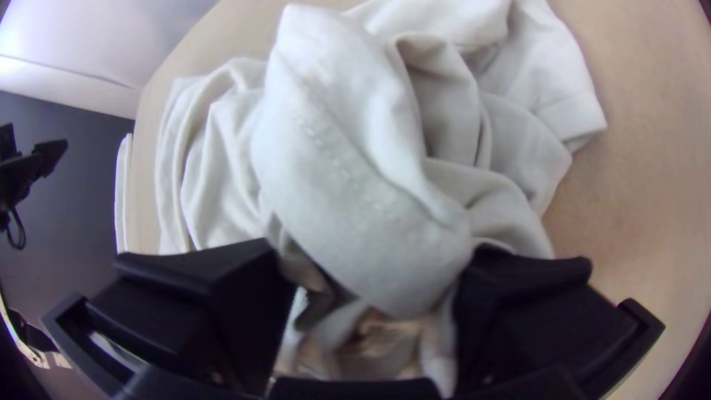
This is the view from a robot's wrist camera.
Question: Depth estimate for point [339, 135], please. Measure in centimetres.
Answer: Close to 6.3 cm.

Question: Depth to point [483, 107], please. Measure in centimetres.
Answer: The camera is 8.6 cm from point [483, 107].

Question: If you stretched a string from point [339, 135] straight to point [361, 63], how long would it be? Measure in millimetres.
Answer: I'd say 21 mm.

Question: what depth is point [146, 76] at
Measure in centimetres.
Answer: Roughly 65.2 cm from the viewpoint.

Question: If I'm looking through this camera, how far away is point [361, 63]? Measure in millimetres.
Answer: It's about 65 mm away.

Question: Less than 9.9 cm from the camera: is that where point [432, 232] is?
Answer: yes

